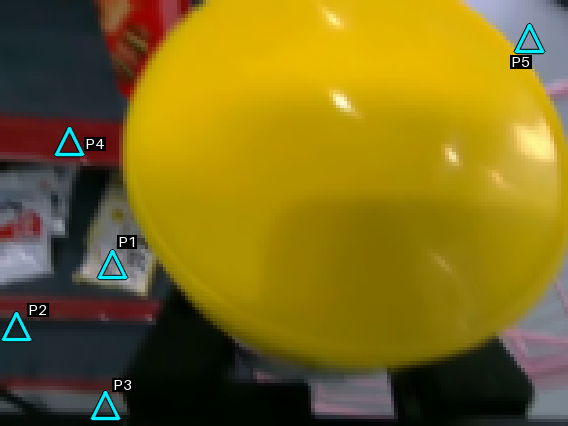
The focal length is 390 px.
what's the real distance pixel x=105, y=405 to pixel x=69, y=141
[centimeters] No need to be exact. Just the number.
88
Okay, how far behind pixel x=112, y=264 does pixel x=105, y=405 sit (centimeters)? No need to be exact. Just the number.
29
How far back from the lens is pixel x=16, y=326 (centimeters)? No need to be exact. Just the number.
97
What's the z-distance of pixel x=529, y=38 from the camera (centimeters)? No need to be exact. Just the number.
241
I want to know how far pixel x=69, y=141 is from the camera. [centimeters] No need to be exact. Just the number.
34
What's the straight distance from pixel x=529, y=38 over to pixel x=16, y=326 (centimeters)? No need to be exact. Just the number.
295
